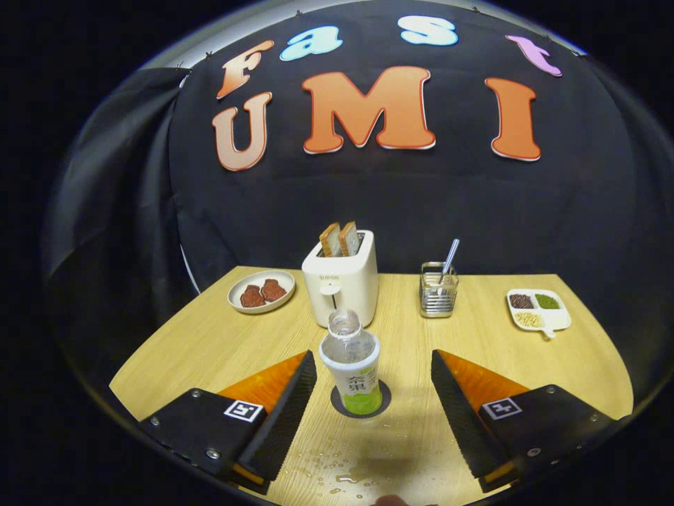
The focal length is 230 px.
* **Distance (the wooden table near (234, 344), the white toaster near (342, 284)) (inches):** 10.9
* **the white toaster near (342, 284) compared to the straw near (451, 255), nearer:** white toaster
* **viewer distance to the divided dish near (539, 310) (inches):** 12.8
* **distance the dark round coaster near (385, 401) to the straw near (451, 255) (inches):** 13.7
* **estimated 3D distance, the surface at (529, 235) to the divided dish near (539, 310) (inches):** 9.7
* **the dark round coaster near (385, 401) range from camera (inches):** 9.7
